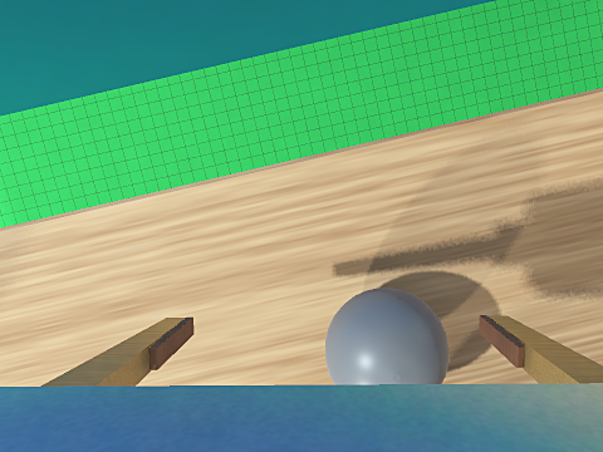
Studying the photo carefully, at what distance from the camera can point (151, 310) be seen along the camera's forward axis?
22.3cm

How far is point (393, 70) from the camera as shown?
35.94 inches

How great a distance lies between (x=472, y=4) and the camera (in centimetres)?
88.0

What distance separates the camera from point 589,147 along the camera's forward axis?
0.661ft

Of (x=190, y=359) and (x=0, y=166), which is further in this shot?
(x=0, y=166)

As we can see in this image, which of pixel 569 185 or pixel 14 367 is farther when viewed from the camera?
pixel 14 367

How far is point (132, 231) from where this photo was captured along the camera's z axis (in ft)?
0.720

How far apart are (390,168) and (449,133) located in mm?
35

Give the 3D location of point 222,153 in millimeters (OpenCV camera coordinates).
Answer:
(-176, -164, 954)

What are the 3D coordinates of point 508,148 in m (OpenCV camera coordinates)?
(0.106, -0.040, 0.204)

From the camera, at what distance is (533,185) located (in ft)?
0.672

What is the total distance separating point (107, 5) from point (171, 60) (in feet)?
0.833

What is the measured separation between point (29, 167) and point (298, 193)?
3.245ft

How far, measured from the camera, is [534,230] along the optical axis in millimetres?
207

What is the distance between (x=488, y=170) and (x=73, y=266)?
220mm

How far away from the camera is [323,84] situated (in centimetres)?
92.5

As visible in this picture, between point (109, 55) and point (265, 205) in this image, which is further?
point (109, 55)

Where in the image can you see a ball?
[386, 340]
